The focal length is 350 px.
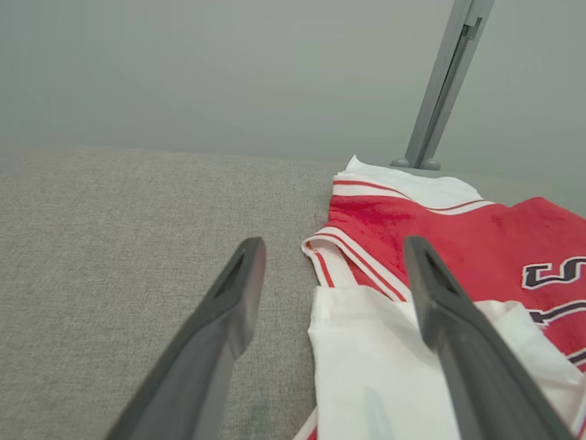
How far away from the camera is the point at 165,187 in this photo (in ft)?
1.015

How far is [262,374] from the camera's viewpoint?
176 millimetres

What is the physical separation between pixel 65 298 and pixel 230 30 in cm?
48.5

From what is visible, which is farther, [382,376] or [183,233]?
[183,233]

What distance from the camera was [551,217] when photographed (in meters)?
0.253

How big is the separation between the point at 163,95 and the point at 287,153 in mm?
227

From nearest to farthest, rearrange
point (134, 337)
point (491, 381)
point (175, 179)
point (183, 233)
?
point (491, 381) → point (134, 337) → point (183, 233) → point (175, 179)

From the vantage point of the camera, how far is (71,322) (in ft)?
0.638

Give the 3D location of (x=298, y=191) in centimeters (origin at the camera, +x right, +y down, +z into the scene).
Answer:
(0.5, -2.6, 32.0)

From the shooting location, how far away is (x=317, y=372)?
16.1 centimetres

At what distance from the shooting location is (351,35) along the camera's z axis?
55.8 centimetres

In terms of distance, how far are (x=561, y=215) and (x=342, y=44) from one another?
0.444 meters

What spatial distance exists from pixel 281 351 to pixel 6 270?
0.168m

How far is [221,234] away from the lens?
0.259 metres

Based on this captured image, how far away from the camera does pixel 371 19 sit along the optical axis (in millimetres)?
544

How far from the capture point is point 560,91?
61.7 cm

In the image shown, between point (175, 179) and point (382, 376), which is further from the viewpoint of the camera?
point (175, 179)

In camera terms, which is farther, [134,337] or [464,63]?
[464,63]

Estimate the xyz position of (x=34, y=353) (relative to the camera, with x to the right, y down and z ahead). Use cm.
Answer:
(-12.2, 6.4, 18.0)

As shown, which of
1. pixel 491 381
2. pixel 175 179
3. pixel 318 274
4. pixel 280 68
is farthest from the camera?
pixel 280 68

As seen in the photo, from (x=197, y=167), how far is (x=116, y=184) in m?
0.070

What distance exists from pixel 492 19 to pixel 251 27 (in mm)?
401

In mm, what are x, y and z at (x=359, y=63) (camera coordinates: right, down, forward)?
(112, -266, 586)
